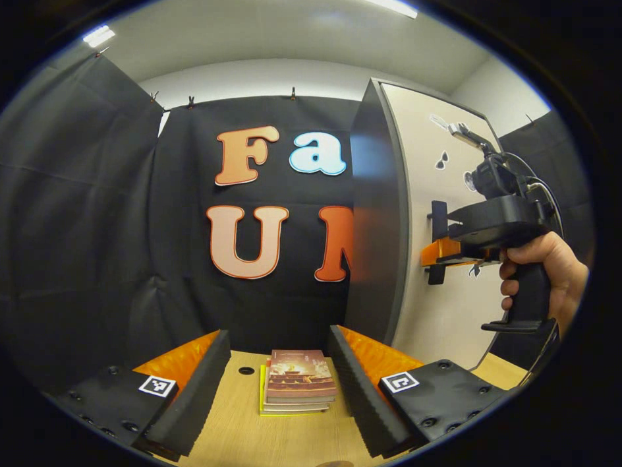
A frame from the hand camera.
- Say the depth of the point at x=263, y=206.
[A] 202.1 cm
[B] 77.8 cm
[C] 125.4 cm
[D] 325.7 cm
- B
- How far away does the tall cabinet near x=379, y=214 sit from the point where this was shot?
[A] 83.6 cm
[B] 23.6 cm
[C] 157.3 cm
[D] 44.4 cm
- D
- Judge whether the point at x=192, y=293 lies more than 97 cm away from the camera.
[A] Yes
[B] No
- B
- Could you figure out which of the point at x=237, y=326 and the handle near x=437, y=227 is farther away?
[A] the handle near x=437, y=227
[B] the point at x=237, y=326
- B
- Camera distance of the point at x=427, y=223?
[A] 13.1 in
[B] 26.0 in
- A
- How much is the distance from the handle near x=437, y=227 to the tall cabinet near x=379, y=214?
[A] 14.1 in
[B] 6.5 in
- B
